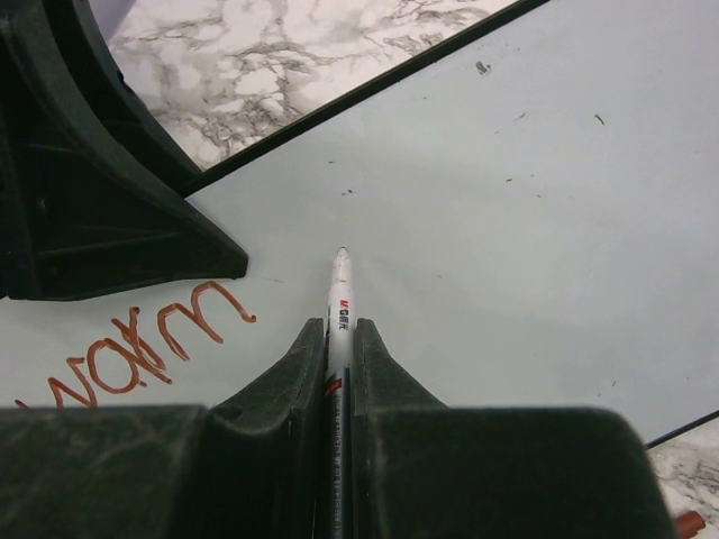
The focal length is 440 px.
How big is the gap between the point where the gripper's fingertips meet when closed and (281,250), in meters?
0.069

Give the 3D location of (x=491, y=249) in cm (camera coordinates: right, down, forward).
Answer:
(6.4, -1.1, 21.8)

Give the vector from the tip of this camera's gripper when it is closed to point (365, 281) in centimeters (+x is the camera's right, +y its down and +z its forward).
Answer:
(0.8, -1.5, 6.2)

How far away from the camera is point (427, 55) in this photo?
6.93 inches

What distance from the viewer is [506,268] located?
223mm

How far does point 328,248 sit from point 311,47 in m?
0.411

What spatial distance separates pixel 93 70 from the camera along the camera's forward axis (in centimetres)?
15.3

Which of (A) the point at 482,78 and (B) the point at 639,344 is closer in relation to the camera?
(A) the point at 482,78

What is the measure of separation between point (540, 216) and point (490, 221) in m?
0.026

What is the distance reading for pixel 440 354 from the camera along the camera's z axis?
0.241 m

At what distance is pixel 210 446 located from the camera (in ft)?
0.109

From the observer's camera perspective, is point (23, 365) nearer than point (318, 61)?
Yes

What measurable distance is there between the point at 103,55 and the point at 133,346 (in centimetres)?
12.7

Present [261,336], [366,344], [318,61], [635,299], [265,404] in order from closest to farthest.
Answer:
[265,404] < [366,344] < [261,336] < [635,299] < [318,61]

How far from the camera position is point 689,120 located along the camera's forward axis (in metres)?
0.194

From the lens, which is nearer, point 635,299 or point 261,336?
point 261,336

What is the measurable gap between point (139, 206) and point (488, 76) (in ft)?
0.480

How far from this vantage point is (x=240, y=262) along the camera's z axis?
195 mm

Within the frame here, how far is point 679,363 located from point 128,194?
312 millimetres

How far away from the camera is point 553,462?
0.033 metres

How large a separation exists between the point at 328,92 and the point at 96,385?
392mm

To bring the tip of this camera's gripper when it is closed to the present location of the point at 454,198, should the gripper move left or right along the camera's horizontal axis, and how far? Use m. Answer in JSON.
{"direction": "right", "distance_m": 0.048}

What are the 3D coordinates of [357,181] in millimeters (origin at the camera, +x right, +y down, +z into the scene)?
(-2, -40, 193)

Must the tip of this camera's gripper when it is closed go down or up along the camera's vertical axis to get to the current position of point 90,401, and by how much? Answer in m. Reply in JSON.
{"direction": "down", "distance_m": 0.045}

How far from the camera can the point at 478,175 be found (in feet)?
0.652

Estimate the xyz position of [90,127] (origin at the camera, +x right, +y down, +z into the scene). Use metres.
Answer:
(-0.083, -0.044, 0.133)

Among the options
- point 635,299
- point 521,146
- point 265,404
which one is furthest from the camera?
point 635,299
